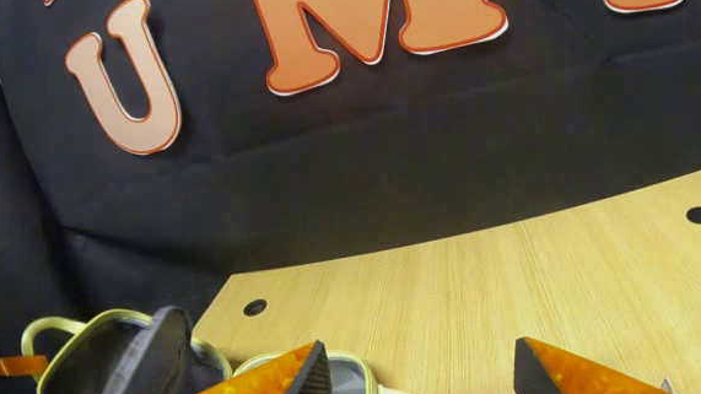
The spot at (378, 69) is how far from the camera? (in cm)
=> 57 cm.
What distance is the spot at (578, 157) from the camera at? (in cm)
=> 58 cm.
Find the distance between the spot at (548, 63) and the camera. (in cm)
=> 50 cm.
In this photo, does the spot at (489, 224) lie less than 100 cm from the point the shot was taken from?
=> Yep.
